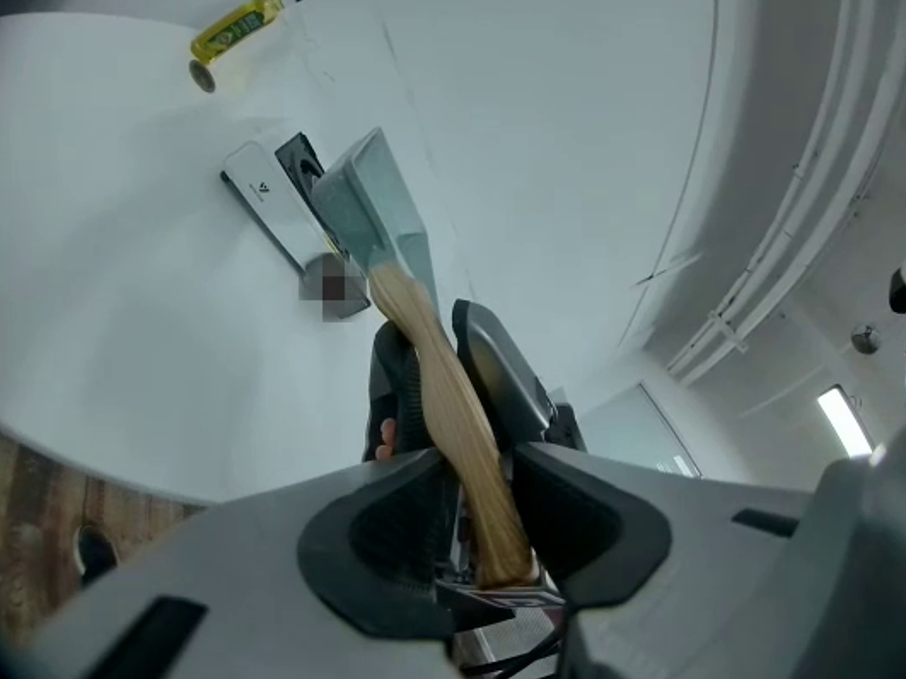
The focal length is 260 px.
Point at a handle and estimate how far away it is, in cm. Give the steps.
Location: (459, 429)
Edges: (430, 432), (483, 413)
Span in the image = √((483 − 430)² + (432 − 413)²) = 56 px
Physical span ≈ 2.2 cm
Depth = focal length × physical span ÷ span in the image = 260 × 2.2 ÷ 56 = 10.2 cm
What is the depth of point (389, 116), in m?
0.460
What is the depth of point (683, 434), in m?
2.070
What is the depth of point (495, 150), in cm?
60.3
